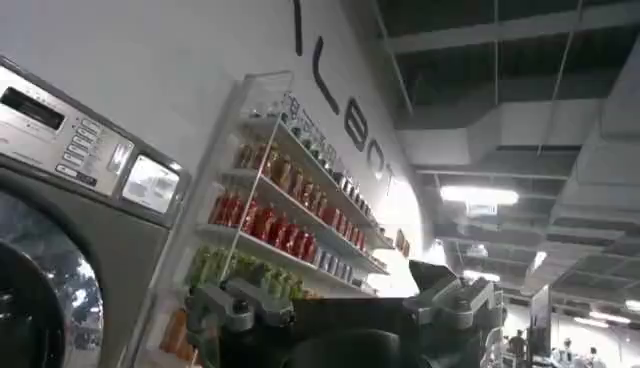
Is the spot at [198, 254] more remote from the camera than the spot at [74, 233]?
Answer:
yes
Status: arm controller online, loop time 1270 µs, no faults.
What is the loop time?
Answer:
1270 µs
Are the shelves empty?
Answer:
No, they are stocked with rows of items.
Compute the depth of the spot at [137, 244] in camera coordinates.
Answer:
approximately 0.60 m
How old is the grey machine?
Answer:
I can't tell the machine's age from the photo.
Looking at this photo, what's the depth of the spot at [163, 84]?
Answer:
approximately 1.57 m
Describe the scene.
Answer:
A tilted view shows a large indoor space with a white wall, dark lettering and a ceiling with bright lights. A grey front-loading machine is on the left, next to white shelves stocked with rows of colourful drinks or similar containers. Dark gripper parts are at the bottom, and people are visible in the distance at the lower right.
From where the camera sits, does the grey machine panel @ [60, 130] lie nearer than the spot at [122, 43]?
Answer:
yes
